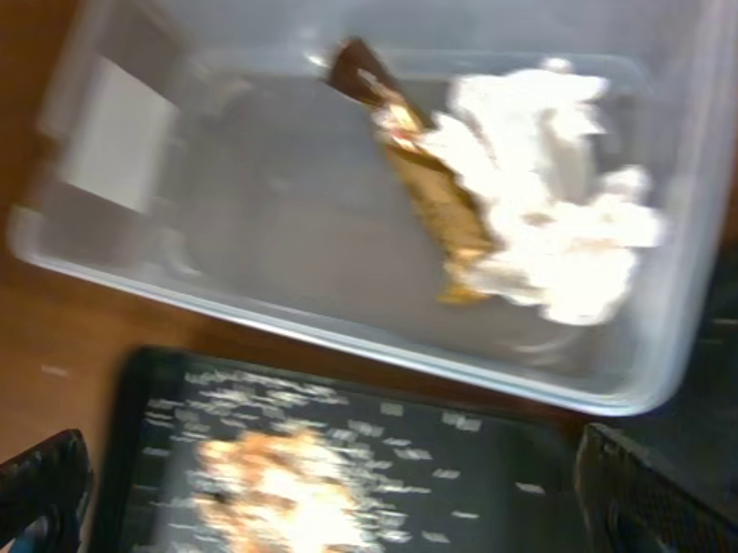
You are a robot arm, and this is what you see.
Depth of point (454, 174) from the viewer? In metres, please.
0.287

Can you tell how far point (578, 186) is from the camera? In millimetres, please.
264

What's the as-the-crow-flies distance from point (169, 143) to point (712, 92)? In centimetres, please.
31.6

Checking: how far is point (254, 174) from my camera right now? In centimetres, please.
34.5

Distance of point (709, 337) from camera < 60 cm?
Yes.

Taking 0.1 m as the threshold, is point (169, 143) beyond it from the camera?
Yes.

